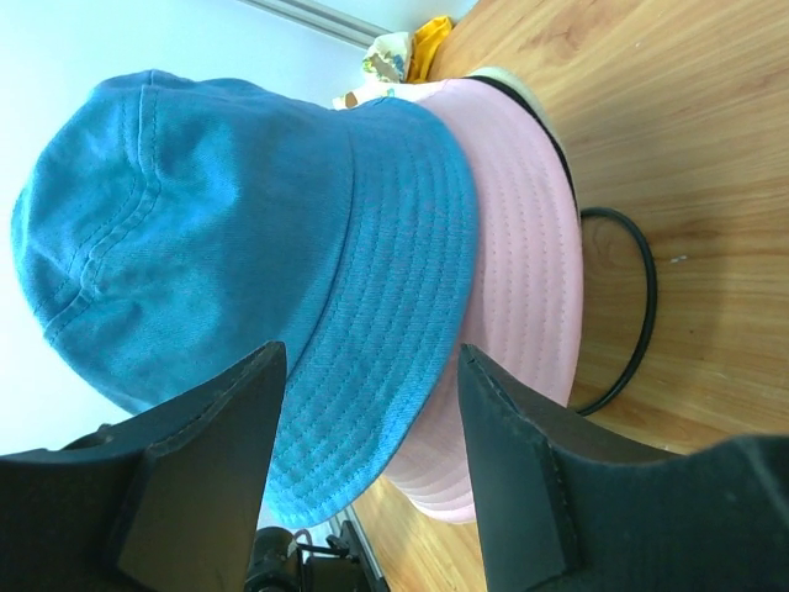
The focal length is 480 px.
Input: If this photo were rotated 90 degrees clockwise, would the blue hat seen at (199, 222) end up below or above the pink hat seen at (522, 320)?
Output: above
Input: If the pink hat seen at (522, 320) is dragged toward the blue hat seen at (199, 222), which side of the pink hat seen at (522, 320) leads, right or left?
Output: left
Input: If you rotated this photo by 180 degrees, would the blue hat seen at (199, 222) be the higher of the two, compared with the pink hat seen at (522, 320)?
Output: no
